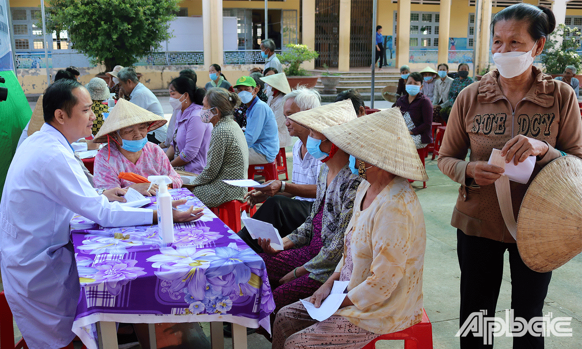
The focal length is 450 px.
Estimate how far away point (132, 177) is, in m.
2.92
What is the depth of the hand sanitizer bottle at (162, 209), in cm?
197.9
